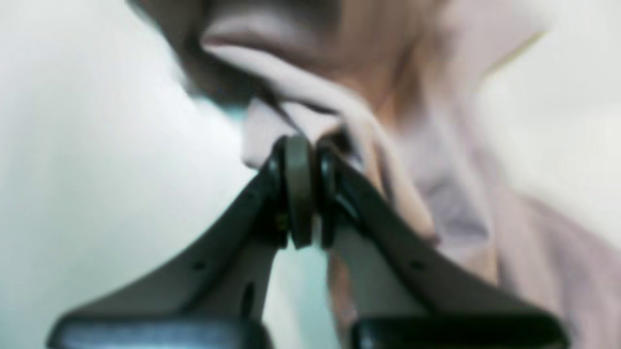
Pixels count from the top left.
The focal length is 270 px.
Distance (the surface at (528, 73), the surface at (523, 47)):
1.8 cm.
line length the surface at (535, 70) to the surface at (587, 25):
5.0 cm.
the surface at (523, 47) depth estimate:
17.5 cm.
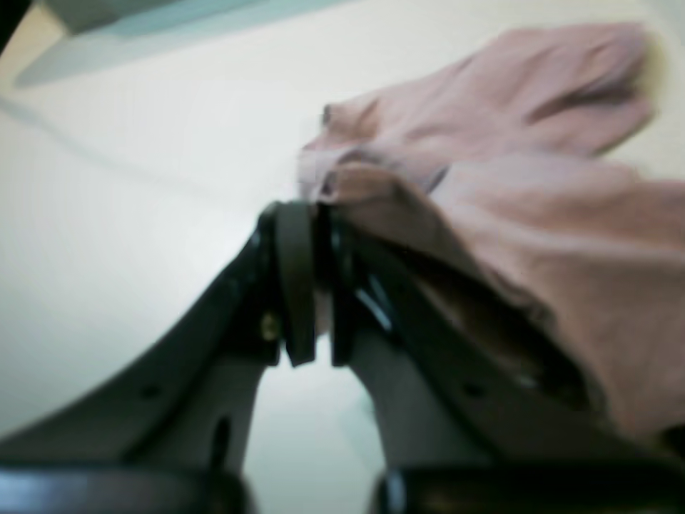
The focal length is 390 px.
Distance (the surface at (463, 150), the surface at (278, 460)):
26.0 cm.
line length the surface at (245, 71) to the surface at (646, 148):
38.5 cm.
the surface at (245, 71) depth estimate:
44.2 cm.
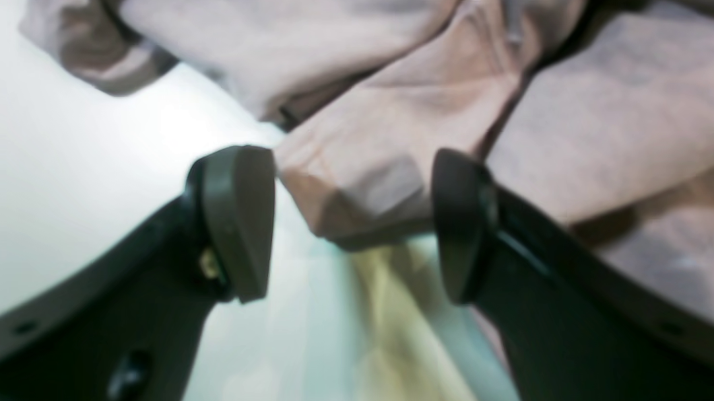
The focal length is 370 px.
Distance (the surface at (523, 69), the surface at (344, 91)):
7.0 cm.
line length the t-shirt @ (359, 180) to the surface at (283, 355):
7.1 cm.
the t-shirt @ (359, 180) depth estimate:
13.0 cm.
